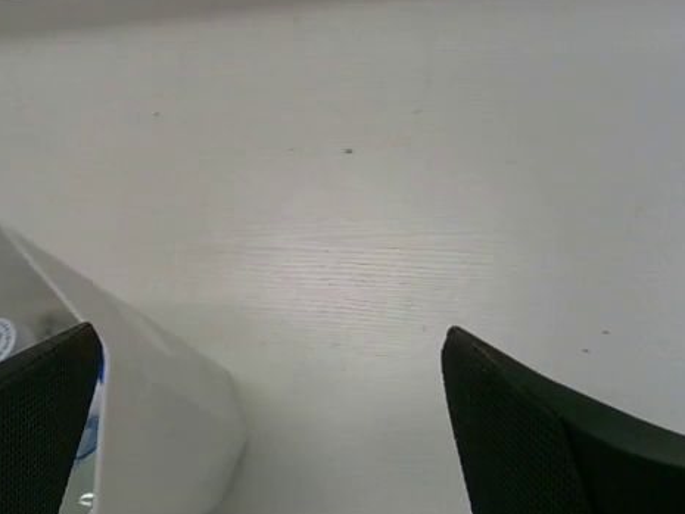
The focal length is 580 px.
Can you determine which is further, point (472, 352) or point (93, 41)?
point (93, 41)

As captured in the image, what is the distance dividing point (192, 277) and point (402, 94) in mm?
262

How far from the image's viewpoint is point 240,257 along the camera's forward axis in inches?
20.96

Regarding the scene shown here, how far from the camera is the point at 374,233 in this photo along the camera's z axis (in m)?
0.521

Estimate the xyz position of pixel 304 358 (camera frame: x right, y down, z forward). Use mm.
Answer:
(-34, 89, 500)

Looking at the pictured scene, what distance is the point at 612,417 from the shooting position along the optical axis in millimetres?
90

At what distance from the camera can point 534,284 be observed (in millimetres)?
492

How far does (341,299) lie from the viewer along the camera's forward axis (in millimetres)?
510

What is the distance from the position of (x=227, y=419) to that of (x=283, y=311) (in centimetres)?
12.0

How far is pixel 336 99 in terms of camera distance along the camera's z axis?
1.839 feet

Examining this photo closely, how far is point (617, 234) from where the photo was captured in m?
0.495

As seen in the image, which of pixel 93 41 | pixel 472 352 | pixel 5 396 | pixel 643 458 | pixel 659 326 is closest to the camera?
pixel 643 458

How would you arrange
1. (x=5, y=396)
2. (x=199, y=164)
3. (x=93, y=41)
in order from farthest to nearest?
(x=93, y=41) > (x=199, y=164) > (x=5, y=396)

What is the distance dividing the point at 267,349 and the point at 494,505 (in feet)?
1.336

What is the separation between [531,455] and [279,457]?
16.48 inches

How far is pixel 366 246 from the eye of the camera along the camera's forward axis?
20.45 inches

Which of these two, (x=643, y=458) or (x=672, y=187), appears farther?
(x=672, y=187)

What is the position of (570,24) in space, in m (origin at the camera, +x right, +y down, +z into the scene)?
(0.208, -0.213, 0.549)

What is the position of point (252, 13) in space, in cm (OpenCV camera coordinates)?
(-9.4, -25.2, 59.8)

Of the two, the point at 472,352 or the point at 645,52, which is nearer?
the point at 472,352

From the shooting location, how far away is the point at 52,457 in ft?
0.381

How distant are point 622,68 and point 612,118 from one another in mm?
49

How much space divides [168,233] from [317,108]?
188 millimetres
